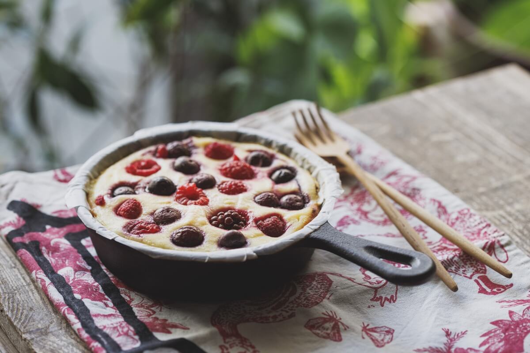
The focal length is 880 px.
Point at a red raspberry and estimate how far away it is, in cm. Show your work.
Location: (141, 227)
Edges: (123, 227), (161, 228)
Apparent size = sqrt((161 - 123)^2 + (228 - 227)^2) = 38 px
Real size ≈ 2.1 cm
Distance = focal length * real size / apparent size = 880 * 2.1 / 38 = 48.6 cm
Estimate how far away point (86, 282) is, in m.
0.50
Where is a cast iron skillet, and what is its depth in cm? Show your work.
Location: (228, 267)
Edges: (69, 206), (432, 267)
Apparent size = sqrt((432 - 69)^2 + (267 - 206)^2) = 368 px
Real size ≈ 19.8 cm
Distance = focal length * real size / apparent size = 880 * 19.8 / 368 = 47.3 cm
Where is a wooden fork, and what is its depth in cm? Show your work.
Location: (340, 152)
Edges: (299, 110), (458, 288)
Apparent size = sqrt((458 - 299)^2 + (288 - 110)^2) = 239 px
Real size ≈ 16.1 cm
Distance = focal length * real size / apparent size = 880 * 16.1 / 239 = 59.3 cm
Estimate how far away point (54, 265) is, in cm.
51.1
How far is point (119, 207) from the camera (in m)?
0.50
